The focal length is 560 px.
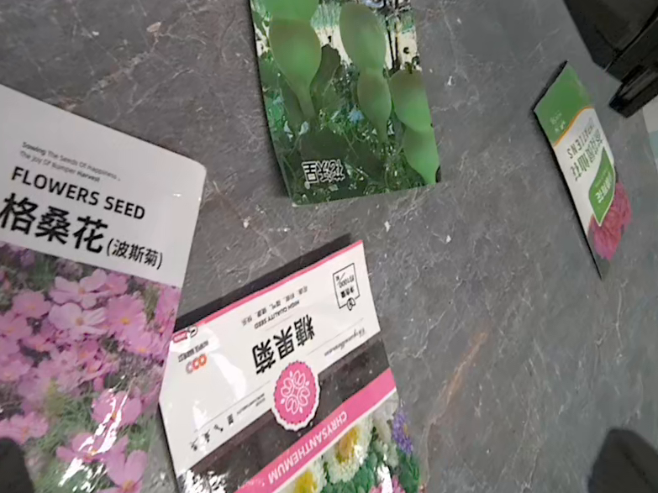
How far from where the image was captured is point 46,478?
0.17 meters

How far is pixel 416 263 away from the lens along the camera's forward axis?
303mm

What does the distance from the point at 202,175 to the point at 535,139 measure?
11.72 inches

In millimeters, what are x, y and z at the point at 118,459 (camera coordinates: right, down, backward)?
(-66, 61, -184)

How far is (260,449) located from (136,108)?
0.13 meters

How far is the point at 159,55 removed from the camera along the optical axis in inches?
8.08

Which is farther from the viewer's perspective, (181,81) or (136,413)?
(181,81)

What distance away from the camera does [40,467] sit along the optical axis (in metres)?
0.17

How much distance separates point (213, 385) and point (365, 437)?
83 millimetres

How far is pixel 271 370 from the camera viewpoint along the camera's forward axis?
0.752 feet

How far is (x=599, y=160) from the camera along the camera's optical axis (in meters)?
0.49

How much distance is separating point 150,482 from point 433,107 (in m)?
0.24

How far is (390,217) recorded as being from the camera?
29.3cm

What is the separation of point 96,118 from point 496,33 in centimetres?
31.4

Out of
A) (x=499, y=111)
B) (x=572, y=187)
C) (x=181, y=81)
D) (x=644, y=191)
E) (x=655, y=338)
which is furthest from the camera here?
(x=644, y=191)

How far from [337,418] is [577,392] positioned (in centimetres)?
23.7

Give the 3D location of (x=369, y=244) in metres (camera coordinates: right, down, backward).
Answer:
(0.019, -0.003, -0.279)

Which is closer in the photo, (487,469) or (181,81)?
(181,81)

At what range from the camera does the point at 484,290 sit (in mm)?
348

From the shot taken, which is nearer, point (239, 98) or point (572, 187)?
point (239, 98)

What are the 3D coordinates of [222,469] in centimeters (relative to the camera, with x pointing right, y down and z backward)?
(-3.8, 7.2, -21.1)

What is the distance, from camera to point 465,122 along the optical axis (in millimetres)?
356

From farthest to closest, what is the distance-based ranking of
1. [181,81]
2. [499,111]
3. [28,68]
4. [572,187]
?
[572,187] > [499,111] > [181,81] > [28,68]
